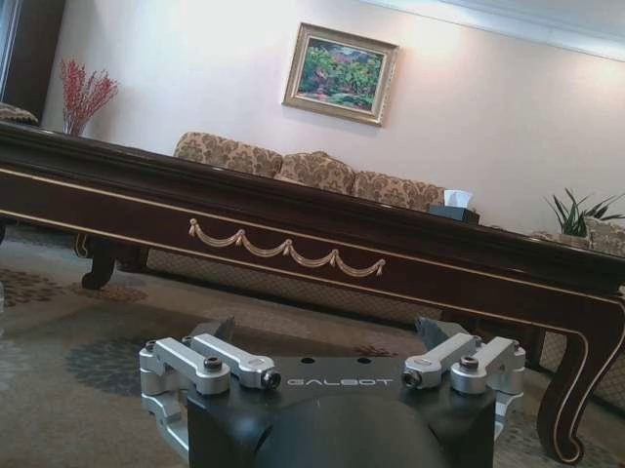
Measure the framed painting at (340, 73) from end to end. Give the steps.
True span ~ 79.5 cm
Edge pixels: (292, 63), (389, 85)
Span in the image = sqrt((389 - 292)**2 + (85 - 63)**2) = 99 px
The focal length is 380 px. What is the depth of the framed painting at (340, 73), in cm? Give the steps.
Distance = focal length * true span / span in the image = 380 * 79.5 / 99 = 305.2 cm
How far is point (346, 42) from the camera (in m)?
3.035
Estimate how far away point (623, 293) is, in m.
0.917
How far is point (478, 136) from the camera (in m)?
3.084
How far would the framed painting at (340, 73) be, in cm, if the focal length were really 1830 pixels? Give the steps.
Distance = focal length * true span / span in the image = 1830 * 79.5 / 99 = 1469.5 cm
